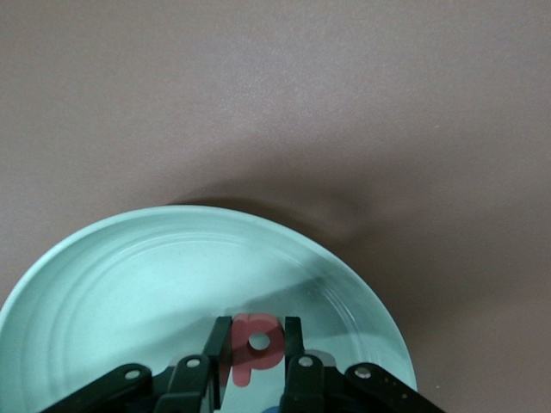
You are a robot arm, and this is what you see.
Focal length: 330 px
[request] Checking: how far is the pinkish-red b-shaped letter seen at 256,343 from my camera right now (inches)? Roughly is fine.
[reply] The depth is 6 in.
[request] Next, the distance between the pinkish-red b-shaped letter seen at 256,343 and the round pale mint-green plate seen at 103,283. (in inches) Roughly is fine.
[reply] roughly 3 in
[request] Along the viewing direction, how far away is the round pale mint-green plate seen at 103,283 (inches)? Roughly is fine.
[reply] Around 6 in.
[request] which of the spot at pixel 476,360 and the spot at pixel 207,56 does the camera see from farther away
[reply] It would be the spot at pixel 476,360.
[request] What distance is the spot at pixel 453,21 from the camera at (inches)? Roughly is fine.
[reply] Depth: 5 in.
